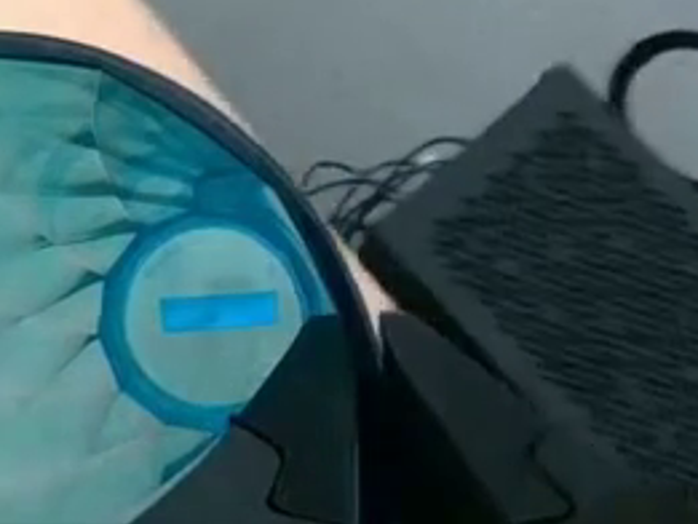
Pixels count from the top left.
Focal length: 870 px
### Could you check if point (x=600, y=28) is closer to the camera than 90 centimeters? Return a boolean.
false

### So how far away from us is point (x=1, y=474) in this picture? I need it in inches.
It's 5.0 inches away.

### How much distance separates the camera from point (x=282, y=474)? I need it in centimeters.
The depth is 6.5 centimeters.

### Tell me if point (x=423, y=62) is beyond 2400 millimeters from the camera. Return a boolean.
false

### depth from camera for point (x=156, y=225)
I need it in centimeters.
Its depth is about 12.6 centimeters.

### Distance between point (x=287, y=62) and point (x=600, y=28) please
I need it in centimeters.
Straight line: 50.4 centimeters.

